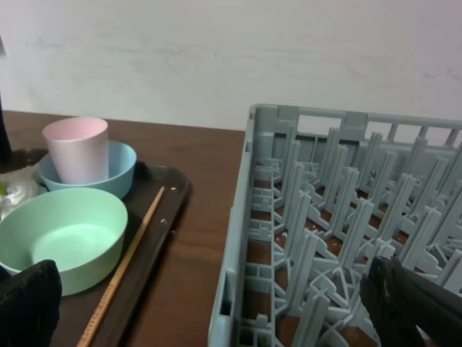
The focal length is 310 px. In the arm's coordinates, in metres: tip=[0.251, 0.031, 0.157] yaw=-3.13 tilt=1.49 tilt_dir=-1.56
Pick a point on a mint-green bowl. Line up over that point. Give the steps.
Mint-green bowl: at (65, 227)
Spot straight below the gripper: below the image
Offset right in the image ≈ -0.154 m
Offset up in the image ≈ 0.201 m
Image right, in the arm's axes = (cos(yaw), sin(yaw)) = (cos(-3.13), sin(-3.13)) = (-1.000, -0.012)
Image up, in the arm's axes = (-sin(yaw), cos(yaw)) = (0.012, -1.000)
Move = offset right × image right + offset up × image up = -0.154 × (-1.000, -0.012) + 0.201 × (0.012, -1.000) = (0.156, -0.199) m
Target = tip + move = (0.251, 0.031) + (0.156, -0.199) = (0.407, -0.168) m
Distance to move = √(0.156² + (-0.199)²) = 0.253 m
Lined up before moving (within 0.02 m)? 0.253 ≥ 0.02, so no
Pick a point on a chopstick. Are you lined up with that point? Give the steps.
Chopstick: at (115, 282)
Spot straight below the gripper: below the image
Offset right in the image ≈ -0.083 m
Offset up in the image ≈ 0.134 m
Image right, in the arm's axes = (cos(yaw), sin(yaw)) = (cos(-3.13), sin(-3.13)) = (-1.000, -0.012)
Image up, in the arm's axes = (-sin(yaw), cos(yaw)) = (0.012, -1.000)
Move = offset right × image right + offset up × image up = -0.083 × (-1.000, -0.012) + 0.134 × (0.012, -1.000) = (0.085, -0.133) m
Target = tip + move = (0.251, 0.031) + (0.085, -0.133) = (0.336, -0.102) m
Distance to move = √(0.085² + (-0.133)²) = 0.158 m
Lined up (within 0.02 m)? 0.158 ≥ 0.02, so no
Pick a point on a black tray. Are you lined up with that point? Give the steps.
Black tray: at (155, 177)
Spot straight below the gripper: below the image
Offset right in the image ≈ -0.074 m
Offset up in the image ≈ 0.321 m
Image right, in the arm's axes = (cos(yaw), sin(yaw)) = (cos(-3.13), sin(-3.13)) = (-1.000, -0.012)
Image up, in the arm's axes = (-sin(yaw), cos(yaw)) = (0.012, -1.000)
Move = offset right × image right + offset up × image up = -0.074 × (-1.000, -0.012) + 0.321 × (0.012, -1.000) = (0.078, -0.320) m
Target = tip + move = (0.251, 0.031) + (0.078, -0.320) = (0.329, -0.289) m
Distance to move = √(0.078² + (-0.320)²) = 0.329 m
Lined up (within 0.02 m)? 0.329 ≥ 0.02, so no
